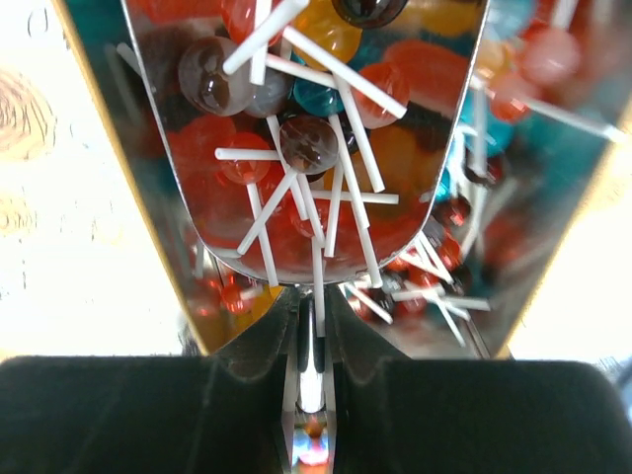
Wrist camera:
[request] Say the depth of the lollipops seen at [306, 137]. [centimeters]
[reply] 10.4 centimeters, roughly.
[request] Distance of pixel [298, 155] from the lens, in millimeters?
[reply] Around 106 millimeters.
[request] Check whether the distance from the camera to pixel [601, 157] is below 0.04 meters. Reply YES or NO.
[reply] NO
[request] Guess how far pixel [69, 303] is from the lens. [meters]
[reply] The depth is 0.180 meters.
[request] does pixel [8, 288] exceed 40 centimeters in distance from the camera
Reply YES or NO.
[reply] NO
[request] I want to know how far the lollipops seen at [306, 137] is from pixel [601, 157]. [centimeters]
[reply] Straight line: 7.5 centimeters.
